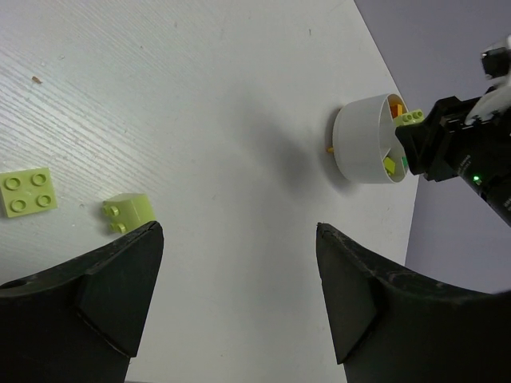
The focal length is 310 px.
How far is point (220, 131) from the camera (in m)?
0.373
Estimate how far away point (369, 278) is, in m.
0.082
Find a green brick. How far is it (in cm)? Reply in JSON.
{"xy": [27, 189], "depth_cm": 22.3}
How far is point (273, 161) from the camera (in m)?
0.440
